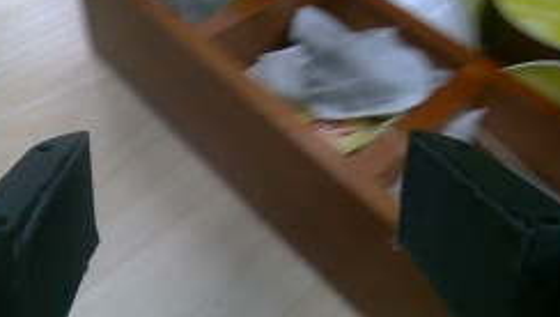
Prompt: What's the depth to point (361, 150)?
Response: 13.6 centimeters.

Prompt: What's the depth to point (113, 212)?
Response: 17.0 centimeters.

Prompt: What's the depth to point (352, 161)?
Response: 13.3 centimeters.

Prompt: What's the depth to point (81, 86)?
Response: 19.7 centimeters.

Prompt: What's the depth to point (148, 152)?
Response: 18.6 centimeters.

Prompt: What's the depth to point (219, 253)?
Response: 16.9 centimeters.

